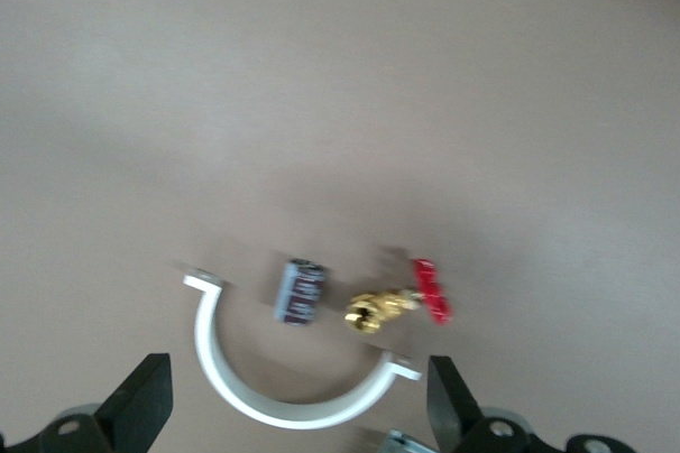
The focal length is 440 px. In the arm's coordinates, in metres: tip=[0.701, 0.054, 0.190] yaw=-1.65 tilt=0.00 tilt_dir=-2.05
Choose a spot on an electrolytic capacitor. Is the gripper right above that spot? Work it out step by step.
Electrolytic capacitor: at (299, 290)
Spot straight below the gripper: (313, 275)
Gap right in the image ≈ -0.011 m
Gap up in the image ≈ -0.012 m
Image right, in the arm's axes = (cos(yaw), sin(yaw)) = (cos(-1.65), sin(-1.65)) = (-0.079, -0.997)
Image up, in the arm's axes = (-sin(yaw), cos(yaw)) = (0.997, -0.079)
Move = gap right · image right + gap up · image up = -0.011 · (-0.079, -0.997) + (-0.012) · (0.997, -0.079) = (-0.011, 0.012) m
Target = tip + move = (0.701, 0.054) + (-0.011, 0.012) = (0.690, 0.066) m
Distance to move = √((-0.011)² + 0.012²) = 0.016 m
Lined up (within 0.02 m)? 0.016 < 0.02, so yes
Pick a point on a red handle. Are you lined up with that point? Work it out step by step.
Red handle: at (432, 292)
Spot straight below the gripper: (313, 275)
Gap right in the image ≈ 0.088 m
Gap up in the image ≈ -0.010 m
Image right, in the arm's axes = (cos(yaw), sin(yaw)) = (cos(-1.65), sin(-1.65)) = (-0.079, -0.997)
Image up, in the arm's axes = (-sin(yaw), cos(yaw)) = (0.997, -0.079)
Move = gap right · image right + gap up · image up = 0.088 · (-0.079, -0.997) + (-0.010) · (0.997, -0.079) = (-0.017, -0.087) m
Target = tip + move = (0.701, 0.054) + (-0.017, -0.087) = (0.684, -0.033) m
Distance to move = √((-0.017)² + (-0.087)²) = 0.089 m
Lined up (within 0.02 m)? 0.089 ≥ 0.02, so no
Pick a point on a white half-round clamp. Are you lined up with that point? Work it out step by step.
White half-round clamp: at (301, 414)
Spot straight below the gripper: (313, 275)
Gap right in the image ≈ -0.013 m
Gap up in the image ≈ -0.121 m
Image right, in the arm's axes = (cos(yaw), sin(yaw)) = (cos(-1.65), sin(-1.65)) = (-0.079, -0.997)
Image up, in the arm's axes = (-sin(yaw), cos(yaw)) = (0.997, -0.079)
Move = gap right · image right + gap up · image up = -0.013 · (-0.079, -0.997) + (-0.121) · (0.997, -0.079) = (-0.120, 0.023) m
Target = tip + move = (0.701, 0.054) + (-0.120, 0.023) = (0.581, 0.077) m
Distance to move = √((-0.120)² + 0.023²) = 0.122 m
Lined up (within 0.02 m)? 0.122 ≥ 0.02, so no
